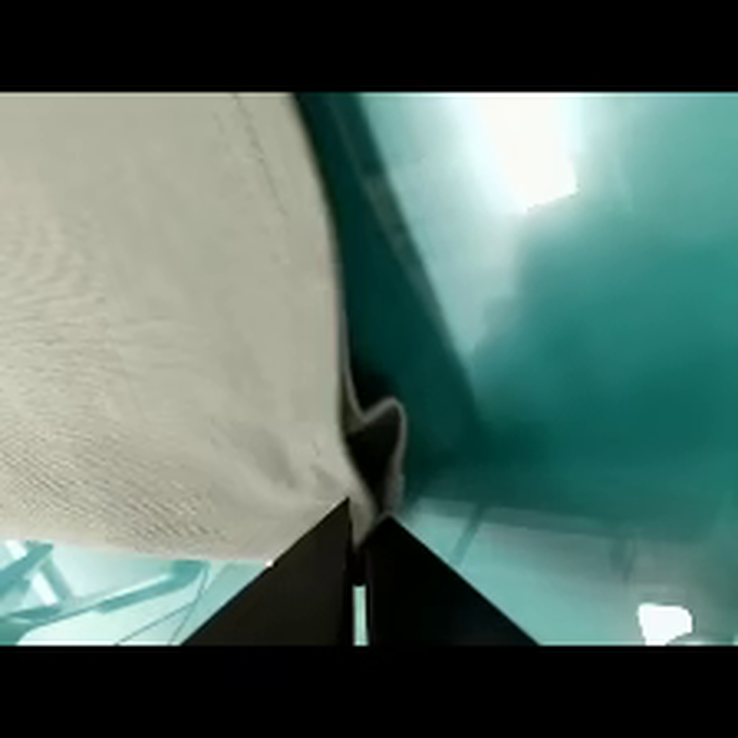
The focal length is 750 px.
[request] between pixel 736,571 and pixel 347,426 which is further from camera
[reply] I think pixel 347,426.
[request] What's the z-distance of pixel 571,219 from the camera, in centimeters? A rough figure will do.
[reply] 11 centimeters, roughly.
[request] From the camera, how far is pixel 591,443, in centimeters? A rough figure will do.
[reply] Roughly 13 centimeters.
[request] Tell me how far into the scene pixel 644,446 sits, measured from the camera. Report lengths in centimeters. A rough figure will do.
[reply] Somewhere near 13 centimeters.
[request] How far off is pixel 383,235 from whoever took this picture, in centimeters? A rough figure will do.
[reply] Pixel 383,235 sits about 13 centimeters away.
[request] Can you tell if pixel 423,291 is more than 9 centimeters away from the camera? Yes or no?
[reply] Yes.
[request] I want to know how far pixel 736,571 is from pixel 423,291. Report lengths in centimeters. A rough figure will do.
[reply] 7 centimeters or so.
